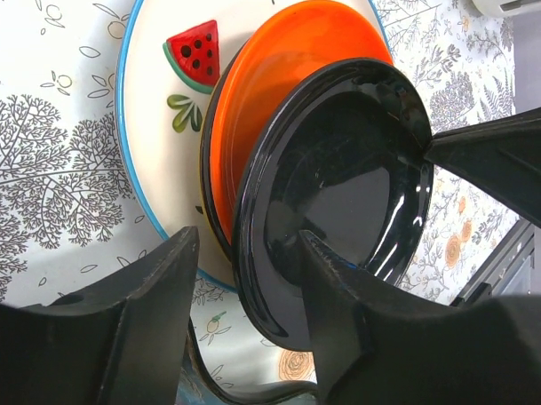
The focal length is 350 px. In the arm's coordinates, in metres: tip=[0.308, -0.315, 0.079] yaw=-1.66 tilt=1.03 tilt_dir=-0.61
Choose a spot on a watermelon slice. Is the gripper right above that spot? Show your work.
Watermelon slice: at (192, 51)
Spot straight below the gripper: (246, 237)
Gap right in the image ≈ -0.009 m
Gap up in the image ≈ 0.086 m
Image right, in the arm's axes = (cos(yaw), sin(yaw)) = (cos(-1.66), sin(-1.66)) = (-0.089, -0.996)
Image up, in the arm's axes = (-sin(yaw), cos(yaw)) = (0.996, -0.089)
Move = gap right * image right + gap up * image up = -0.009 * (-0.089, -0.996) + 0.086 * (0.996, -0.089) = (0.086, 0.001) m
Target = tip + move = (0.308, -0.315) + (0.086, 0.001) = (0.394, -0.314) m
Distance to move = sqrt(0.086^2 + 0.001^2) = 0.086 m
Lined up (within 0.02 m)? 0.086 >= 0.02, so no
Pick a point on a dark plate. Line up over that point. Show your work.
Dark plate: at (337, 170)
Spot straight below the gripper: (246, 237)
Gap right in the image ≈ 0.055 m
Gap up in the image ≈ 0.030 m
Image right, in the arm's axes = (cos(yaw), sin(yaw)) = (cos(-1.66), sin(-1.66)) = (-0.089, -0.996)
Image up, in the arm's axes = (-sin(yaw), cos(yaw)) = (0.996, -0.089)
Move = gap right * image right + gap up * image up = 0.055 * (-0.089, -0.996) + 0.030 * (0.996, -0.089) = (0.025, -0.057) m
Target = tip + move = (0.308, -0.315) + (0.025, -0.057) = (0.333, -0.372) m
Distance to move = sqrt(0.025^2 + (-0.057)^2) = 0.062 m
Lined up already (within 0.02 m)? 0.062 >= 0.02, so no
